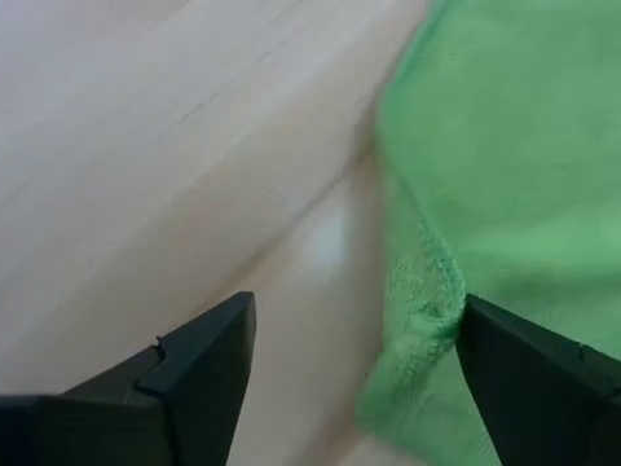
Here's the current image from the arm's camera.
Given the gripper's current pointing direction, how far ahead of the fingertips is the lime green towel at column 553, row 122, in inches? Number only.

2.9

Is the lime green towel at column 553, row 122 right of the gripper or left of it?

right

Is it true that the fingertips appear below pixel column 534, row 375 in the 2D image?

no

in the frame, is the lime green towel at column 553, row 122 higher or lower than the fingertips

higher

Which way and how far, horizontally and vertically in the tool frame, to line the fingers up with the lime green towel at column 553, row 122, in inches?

right: 3.2; up: 1.7

